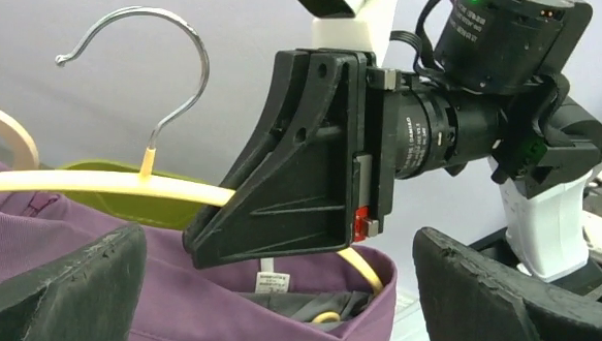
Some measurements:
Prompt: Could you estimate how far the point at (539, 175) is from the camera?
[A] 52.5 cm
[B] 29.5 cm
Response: [B]

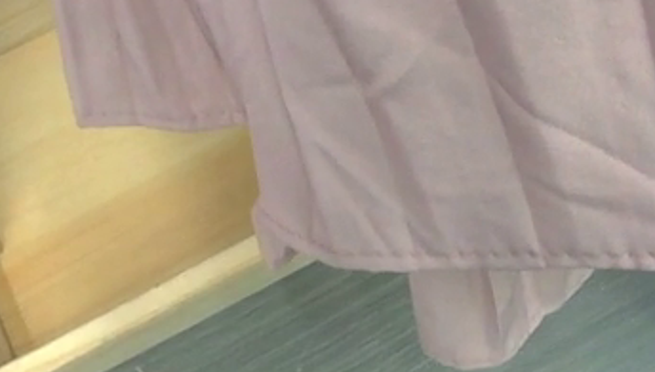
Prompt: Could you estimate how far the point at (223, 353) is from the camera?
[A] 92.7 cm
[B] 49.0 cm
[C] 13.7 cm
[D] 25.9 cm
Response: [B]

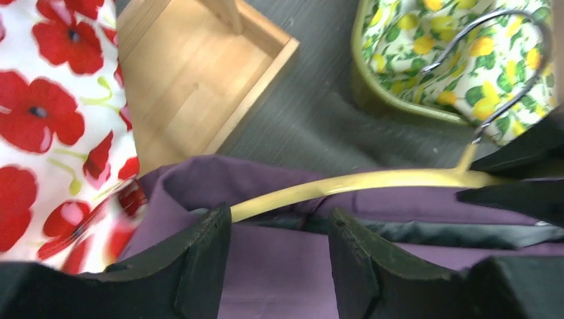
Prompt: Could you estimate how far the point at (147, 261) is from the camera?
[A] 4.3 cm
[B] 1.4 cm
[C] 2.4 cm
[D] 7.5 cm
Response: [D]

